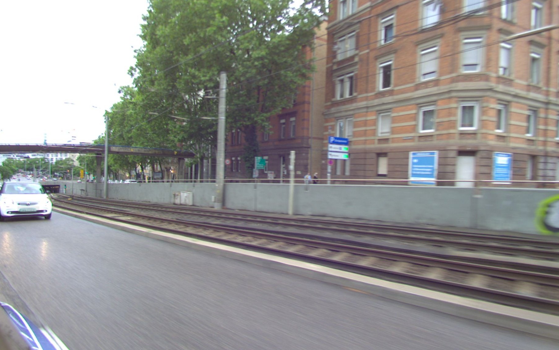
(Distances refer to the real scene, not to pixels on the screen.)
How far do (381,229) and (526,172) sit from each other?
1653cm

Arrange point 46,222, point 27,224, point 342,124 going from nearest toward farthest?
1. point 27,224
2. point 46,222
3. point 342,124

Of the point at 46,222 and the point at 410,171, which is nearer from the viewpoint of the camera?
the point at 46,222

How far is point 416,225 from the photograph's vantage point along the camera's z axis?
10.4m

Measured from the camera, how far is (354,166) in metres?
25.2

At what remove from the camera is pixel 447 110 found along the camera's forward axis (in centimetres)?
1930

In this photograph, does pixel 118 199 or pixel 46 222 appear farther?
pixel 118 199

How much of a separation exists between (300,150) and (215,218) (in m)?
18.9

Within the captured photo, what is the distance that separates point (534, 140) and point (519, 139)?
1.90 m

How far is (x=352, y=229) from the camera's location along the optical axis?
34.6 ft

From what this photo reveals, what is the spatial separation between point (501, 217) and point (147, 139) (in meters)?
53.4

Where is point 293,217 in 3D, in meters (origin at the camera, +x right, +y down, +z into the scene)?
(0.63, 1.82, 13.51)

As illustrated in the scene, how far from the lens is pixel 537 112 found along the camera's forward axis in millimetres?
21048

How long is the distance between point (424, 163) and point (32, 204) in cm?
2155

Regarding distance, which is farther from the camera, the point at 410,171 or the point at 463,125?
the point at 410,171

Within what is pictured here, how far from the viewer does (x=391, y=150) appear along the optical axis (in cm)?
2233

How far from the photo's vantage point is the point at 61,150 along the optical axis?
129 feet

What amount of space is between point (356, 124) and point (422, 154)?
6178 mm

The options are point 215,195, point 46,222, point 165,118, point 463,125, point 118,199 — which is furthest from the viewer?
point 165,118

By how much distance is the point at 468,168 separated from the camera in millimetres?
19007

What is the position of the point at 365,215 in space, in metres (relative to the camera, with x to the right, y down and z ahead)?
(3.36, 1.53, 12.11)

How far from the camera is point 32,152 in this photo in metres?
37.4

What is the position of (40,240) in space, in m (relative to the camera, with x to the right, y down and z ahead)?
(-6.26, 1.66, 7.87)
